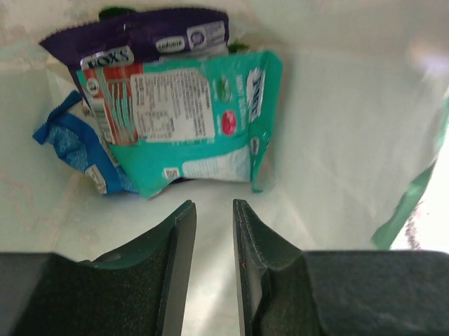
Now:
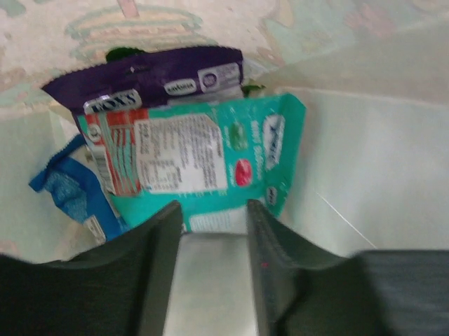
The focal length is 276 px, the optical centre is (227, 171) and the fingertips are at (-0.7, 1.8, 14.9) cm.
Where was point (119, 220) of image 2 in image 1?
[117, 169]
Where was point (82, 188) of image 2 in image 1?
[81, 141]
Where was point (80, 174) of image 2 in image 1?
[78, 128]
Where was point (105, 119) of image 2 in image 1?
[102, 73]
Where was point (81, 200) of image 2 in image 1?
[81, 152]
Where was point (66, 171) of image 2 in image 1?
[65, 125]
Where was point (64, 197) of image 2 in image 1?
[65, 149]
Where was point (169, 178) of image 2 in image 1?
[163, 127]
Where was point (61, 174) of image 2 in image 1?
[61, 128]
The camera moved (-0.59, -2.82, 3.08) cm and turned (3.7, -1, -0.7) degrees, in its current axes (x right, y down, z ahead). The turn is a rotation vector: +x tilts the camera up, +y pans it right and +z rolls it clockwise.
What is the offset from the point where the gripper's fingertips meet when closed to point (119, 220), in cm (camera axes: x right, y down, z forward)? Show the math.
Same point in image 1: (117, 169)
Lens distortion: small
Corrected for the turn = (117, 169) rotated by (-3.7, 1, 0.7) degrees = (122, 185)
Parallax in y = 185 - 220 = -35 px
Pixels from centre = 185 - 171 = 14 px
Depth = (focal length * move down - pixels from centre * move ahead) / parallax = (276 * (-2.82) - 14 * 3.08) / (-35) = (-778.32 - 43.12) / (-35) = -821.44 / (-35) = 23.5 cm
Right of the camera = (x - centre x) * depth / focal length = (119 - 227) * 23.5 / 276 = -9.2 cm
Down from the camera = (y - centre y) * depth / focal length = (220 - 171) * 23.5 / 276 = 4.2 cm
From the fingertips = (right, down, depth) - fingertips = (-9.2, 4.2, 23.5) - (-0.7, 1.8, 14.9) = (-8.5, 2.4, 8.6) cm
Between the fingers? no
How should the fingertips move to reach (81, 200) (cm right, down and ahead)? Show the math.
Same point in image 1: (81, 152)
Lens distortion: small
Corrected for the turn = (81, 152) rotated by (-3.7, 1, 0.7) degrees = (88, 168)
Parallax in y = 168 - 200 = -32 px
Pixels from centre = 168 - 171 = -3 px
Depth = (focal length * move down - pixels from centre * move ahead) / parallax = (276 * (-2.82) - (-3) * 3.08) / (-32) = (-778.32 - (-9.24)) / (-32) = -769.08 / (-32) = 24.0 cm
Right of the camera = (x - centre x) * depth / focal length = (81 - 227) * 24.0 / 276 = -12.7 cm
Down from the camera = (y - centre y) * depth / focal length = (200 - 171) * 24.0 / 276 = 2.5 cm
From the fingertips = (right, down, depth) - fingertips = (-12.7, 2.5, 24.0) - (-0.7, 1.8, 14.9) = (-12.0, 0.7, 9.1) cm
Between the fingers? no
